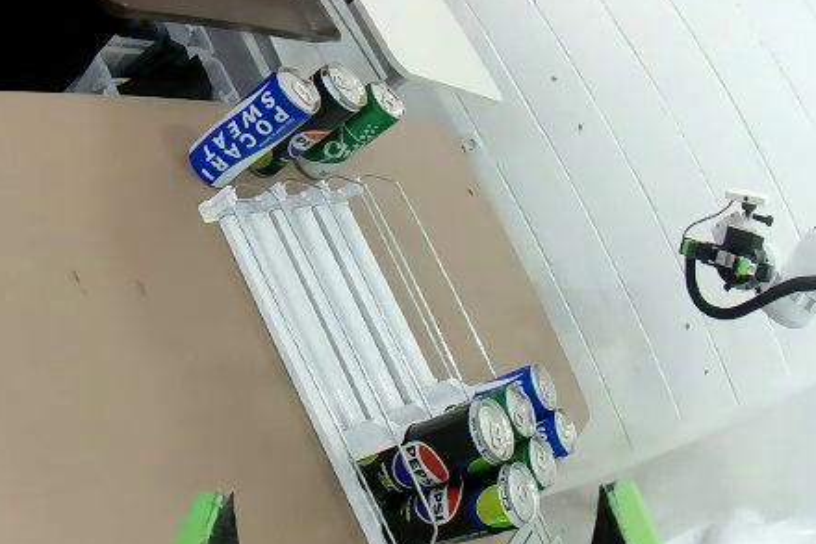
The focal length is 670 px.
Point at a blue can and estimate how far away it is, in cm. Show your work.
Pixel: (286, 99)
Edges: (235, 108), (270, 147)
Size in pixels = √((270 − 235)² + (147 − 108)²) = 52 px
Physical size ≈ 4.6 cm
Depth = focal length × physical size ÷ size in pixels = 670 × 4.6 ÷ 52 = 59.3 cm
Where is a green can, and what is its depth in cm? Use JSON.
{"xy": [381, 114], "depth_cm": 68.0}
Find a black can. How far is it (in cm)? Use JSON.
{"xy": [344, 91], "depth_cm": 61.9}
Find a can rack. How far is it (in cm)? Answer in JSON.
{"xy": [364, 379], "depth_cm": 66.1}
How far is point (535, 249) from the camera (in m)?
2.08
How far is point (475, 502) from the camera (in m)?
0.52
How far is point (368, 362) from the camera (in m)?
0.68
